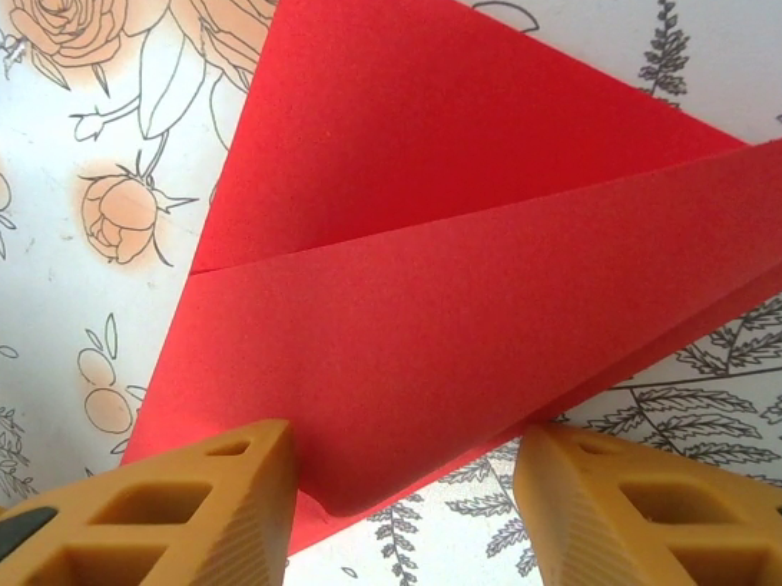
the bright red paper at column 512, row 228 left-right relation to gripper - Right
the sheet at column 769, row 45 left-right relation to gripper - Right
